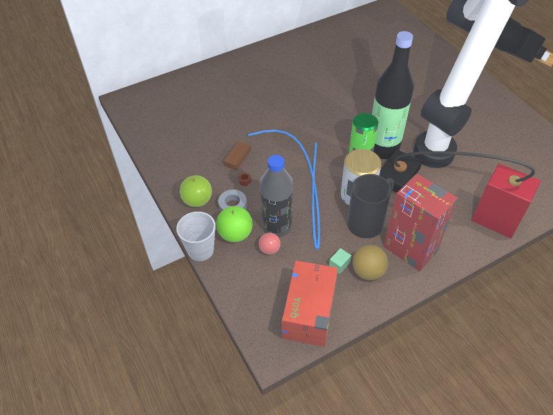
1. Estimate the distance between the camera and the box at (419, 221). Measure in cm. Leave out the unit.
100.6
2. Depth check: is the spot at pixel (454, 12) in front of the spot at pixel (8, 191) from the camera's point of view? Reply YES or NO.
YES
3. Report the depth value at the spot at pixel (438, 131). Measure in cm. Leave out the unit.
120.5
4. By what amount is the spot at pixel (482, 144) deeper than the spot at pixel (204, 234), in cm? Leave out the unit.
17.8
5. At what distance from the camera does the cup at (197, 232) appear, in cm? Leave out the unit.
112.9
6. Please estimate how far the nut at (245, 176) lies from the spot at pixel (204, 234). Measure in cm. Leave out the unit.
18.5
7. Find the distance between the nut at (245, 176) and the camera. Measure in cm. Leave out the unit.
124.9
